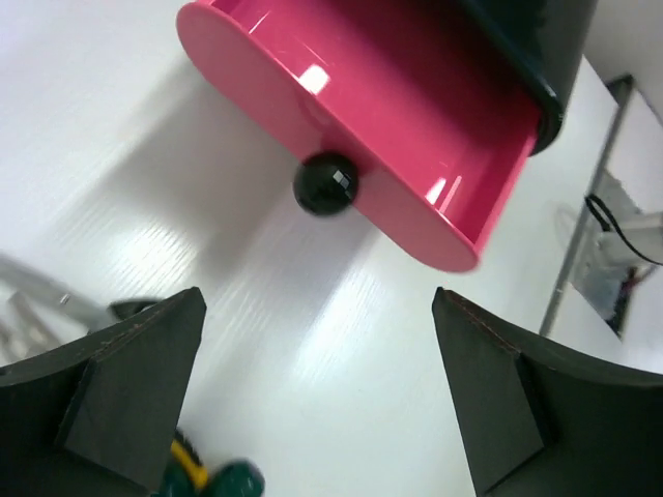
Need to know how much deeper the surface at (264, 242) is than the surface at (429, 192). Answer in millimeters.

about 79 mm

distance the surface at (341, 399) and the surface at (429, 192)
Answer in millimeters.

about 185 mm

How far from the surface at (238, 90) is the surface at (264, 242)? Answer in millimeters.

about 140 mm

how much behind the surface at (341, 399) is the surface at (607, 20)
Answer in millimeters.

about 273 mm

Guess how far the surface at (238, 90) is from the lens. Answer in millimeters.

about 195 mm

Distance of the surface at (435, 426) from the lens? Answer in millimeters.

about 370 mm

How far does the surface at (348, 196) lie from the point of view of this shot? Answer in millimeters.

about 181 mm

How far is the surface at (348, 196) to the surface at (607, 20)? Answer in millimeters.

about 660 mm

